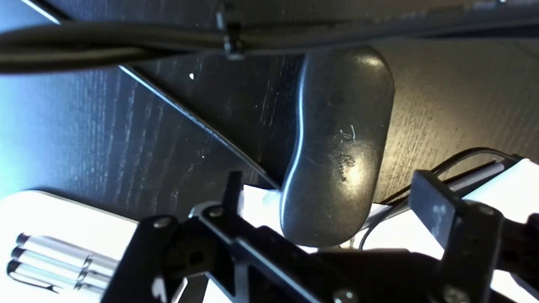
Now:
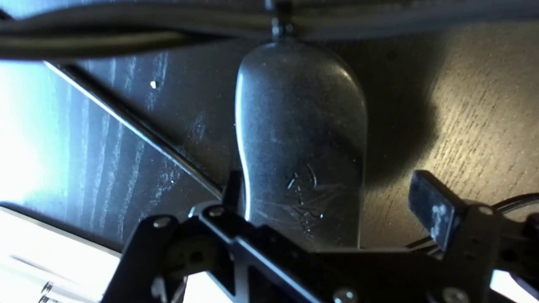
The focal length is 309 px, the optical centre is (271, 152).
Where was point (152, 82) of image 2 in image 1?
[191, 74]
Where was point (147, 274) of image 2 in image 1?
on the gripper
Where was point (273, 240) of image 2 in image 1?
on the gripper
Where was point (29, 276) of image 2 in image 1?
[70, 251]
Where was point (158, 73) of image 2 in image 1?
[196, 67]
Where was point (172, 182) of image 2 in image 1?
[203, 157]
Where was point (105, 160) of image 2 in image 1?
[145, 142]
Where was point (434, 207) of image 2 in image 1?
on the gripper
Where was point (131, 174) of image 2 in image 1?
[167, 152]
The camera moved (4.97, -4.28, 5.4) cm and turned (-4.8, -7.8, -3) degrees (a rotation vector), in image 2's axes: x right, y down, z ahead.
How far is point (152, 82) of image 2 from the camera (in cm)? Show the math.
Same point in image 1: (191, 74)
Lens distortion: small
With the camera's turn undone = (191, 74) rotated by (4.8, 7.8, 3) degrees = (238, 45)
Parallax in x = 238 - 152 = 86 px
Pixels from centre = 238 - 271 = -33 px
Depth = (focal length * move right - pixels from centre * move ahead) / parallax = (309 * 4.97 - (-33) * 5.4) / 86 = (1535.73 - (-178.2)) / 86 = 1713.93 / 86 = 19.9 cm
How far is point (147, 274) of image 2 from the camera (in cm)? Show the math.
Same point in image 1: it moves with the camera, so can't triangulate
Depth: about 8.4 cm
